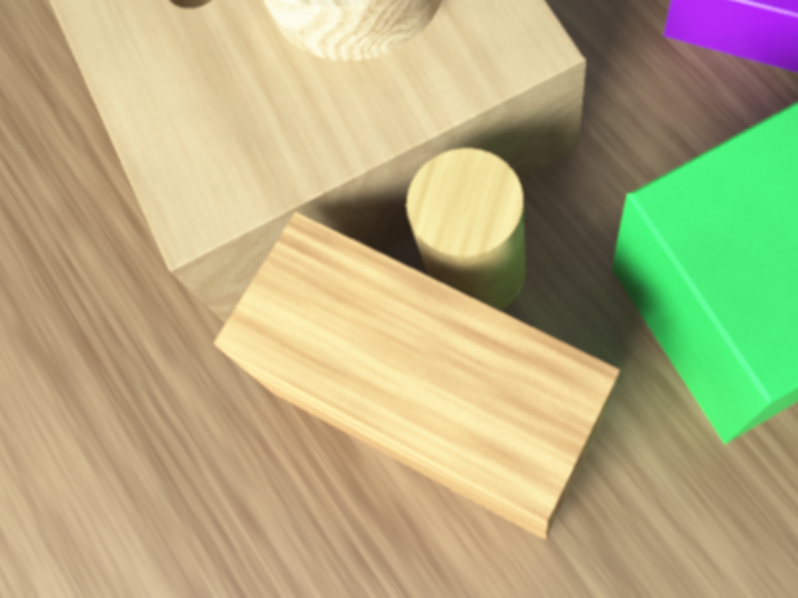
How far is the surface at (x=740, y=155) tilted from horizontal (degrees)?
0

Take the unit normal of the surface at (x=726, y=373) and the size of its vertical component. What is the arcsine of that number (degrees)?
0

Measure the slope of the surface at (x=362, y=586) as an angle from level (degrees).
0

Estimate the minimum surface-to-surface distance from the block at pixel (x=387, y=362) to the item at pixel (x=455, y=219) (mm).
8

